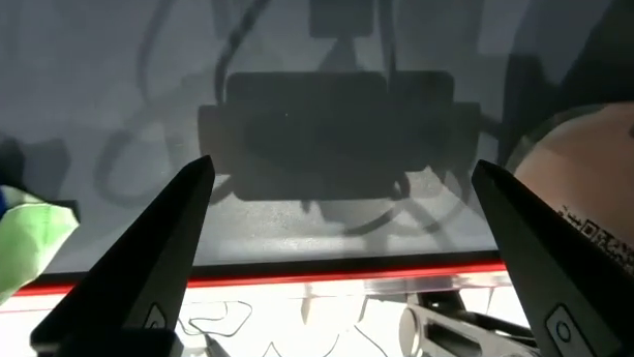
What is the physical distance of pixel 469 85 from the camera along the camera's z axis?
138 mm

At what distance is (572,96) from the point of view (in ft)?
0.461

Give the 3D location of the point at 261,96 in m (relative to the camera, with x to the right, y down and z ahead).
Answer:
(-0.022, -0.032, 0.137)

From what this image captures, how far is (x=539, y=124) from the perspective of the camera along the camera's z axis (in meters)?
0.145

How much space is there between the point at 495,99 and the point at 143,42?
14.0 centimetres

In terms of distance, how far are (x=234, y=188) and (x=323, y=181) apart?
0.039m

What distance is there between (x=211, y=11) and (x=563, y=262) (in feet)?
0.443

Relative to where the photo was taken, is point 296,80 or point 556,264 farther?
point 296,80

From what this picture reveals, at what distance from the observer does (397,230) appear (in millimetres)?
158

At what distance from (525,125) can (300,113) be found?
9.6 centimetres

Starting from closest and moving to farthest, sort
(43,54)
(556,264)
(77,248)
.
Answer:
(556,264), (43,54), (77,248)

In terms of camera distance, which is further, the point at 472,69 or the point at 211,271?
the point at 211,271

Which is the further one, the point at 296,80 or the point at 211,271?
the point at 211,271

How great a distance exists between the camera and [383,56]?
0.438 ft

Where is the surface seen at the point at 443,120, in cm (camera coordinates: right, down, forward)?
(5.3, -2.4, 14.3)

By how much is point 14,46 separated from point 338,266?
0.513ft

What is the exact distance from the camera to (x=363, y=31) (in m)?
0.130

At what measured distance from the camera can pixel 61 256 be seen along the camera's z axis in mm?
156

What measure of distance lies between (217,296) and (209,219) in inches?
1.66

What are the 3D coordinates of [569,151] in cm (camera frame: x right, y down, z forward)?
(9.3, -1.0, 12.5)

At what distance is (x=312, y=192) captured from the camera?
151mm

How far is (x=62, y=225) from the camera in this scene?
15.1 centimetres

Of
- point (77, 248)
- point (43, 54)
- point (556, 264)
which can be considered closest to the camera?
point (556, 264)
